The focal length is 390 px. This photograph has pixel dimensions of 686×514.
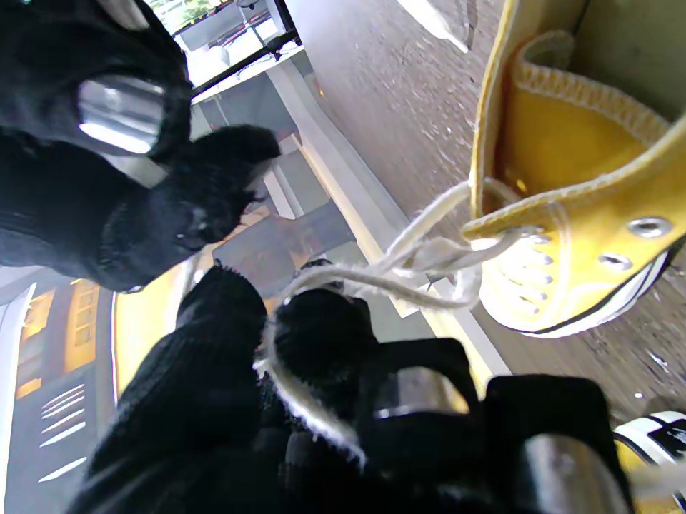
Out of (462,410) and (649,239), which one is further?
(649,239)

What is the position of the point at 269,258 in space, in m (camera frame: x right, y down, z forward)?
(-0.126, 0.004, 0.682)

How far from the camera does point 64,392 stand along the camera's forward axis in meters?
0.639

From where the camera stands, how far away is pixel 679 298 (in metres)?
0.147

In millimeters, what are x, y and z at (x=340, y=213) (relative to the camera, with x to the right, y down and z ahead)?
(-4, -76, 688)

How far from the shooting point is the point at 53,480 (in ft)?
1.835

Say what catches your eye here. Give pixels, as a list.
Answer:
- white lace (369,274)

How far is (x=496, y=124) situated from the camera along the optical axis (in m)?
0.105

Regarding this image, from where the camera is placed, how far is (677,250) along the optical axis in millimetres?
136

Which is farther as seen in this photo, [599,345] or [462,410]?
[599,345]

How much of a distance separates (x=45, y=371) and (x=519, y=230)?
2.724 feet

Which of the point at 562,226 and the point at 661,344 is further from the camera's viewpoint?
the point at 661,344

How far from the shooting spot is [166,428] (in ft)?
0.196

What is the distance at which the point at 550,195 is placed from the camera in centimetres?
8.6

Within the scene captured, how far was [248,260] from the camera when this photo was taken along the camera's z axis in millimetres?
695

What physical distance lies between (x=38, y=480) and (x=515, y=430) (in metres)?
0.761

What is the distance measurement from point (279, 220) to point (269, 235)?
0.036m

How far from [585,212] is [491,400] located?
0.164 feet
